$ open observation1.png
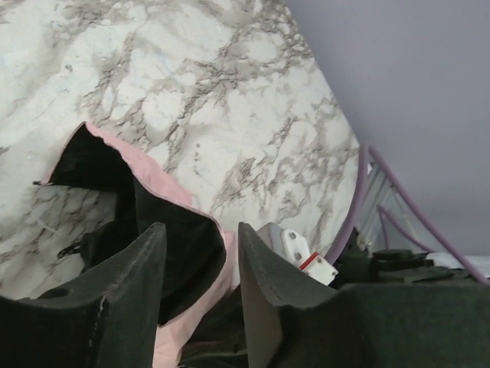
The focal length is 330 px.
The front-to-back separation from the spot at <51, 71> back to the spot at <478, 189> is 38.3 cm.
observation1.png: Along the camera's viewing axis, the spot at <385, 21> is 59.7 cm out.
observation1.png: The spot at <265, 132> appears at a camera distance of 51.4 cm.
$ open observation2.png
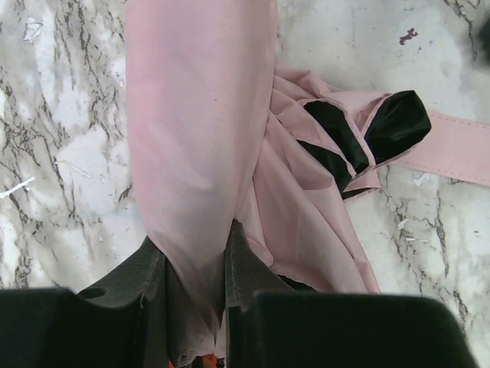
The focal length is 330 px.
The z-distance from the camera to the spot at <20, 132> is 15.8 cm.
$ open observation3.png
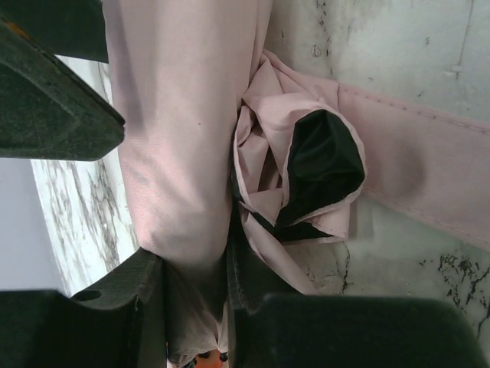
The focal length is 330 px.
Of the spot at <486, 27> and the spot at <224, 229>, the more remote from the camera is the spot at <224, 229>.
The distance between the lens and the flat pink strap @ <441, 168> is 9.3 cm.
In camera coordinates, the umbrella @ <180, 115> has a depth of 9.2 cm.
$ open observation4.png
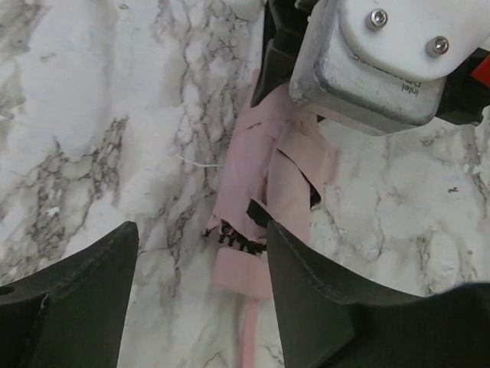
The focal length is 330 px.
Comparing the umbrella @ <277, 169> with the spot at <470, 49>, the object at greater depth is the umbrella @ <277, 169>.
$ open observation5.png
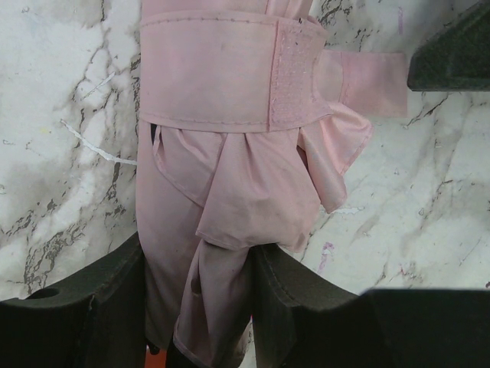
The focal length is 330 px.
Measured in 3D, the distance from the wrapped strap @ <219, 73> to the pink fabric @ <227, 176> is 2.8 cm.
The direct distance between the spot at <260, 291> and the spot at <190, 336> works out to 3.7 cm.
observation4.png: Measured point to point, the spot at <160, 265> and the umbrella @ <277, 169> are 11.3 cm apart.
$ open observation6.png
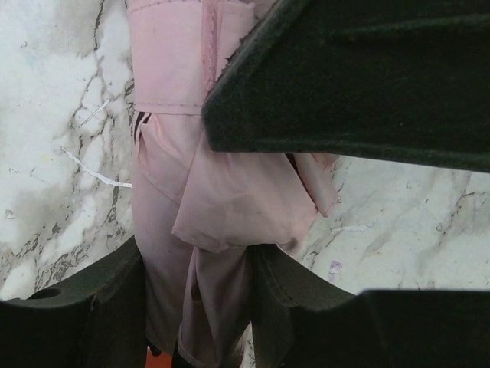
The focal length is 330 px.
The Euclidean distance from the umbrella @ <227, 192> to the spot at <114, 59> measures 8.6 cm.
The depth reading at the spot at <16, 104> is 13.3 cm.
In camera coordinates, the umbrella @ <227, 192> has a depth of 9.0 cm.
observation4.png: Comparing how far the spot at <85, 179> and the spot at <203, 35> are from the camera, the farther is the spot at <203, 35>.
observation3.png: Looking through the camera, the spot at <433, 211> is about 9.8 cm away.
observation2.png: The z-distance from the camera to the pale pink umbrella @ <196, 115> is 10.0 cm.
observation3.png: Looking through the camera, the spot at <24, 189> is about 55.1 cm away.
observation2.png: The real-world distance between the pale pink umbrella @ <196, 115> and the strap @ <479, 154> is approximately 15.8 cm.
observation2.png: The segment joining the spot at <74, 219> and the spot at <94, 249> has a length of 1.9 cm.
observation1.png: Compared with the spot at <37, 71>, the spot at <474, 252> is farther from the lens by 47.9 cm.
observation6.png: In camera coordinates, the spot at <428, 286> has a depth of 17.3 cm.
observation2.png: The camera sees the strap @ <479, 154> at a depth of 18.1 cm.
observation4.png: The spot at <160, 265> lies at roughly 24.0 cm from the camera.
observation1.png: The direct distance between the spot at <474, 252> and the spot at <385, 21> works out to 54.1 cm.
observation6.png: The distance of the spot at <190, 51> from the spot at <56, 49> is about 8.2 cm.
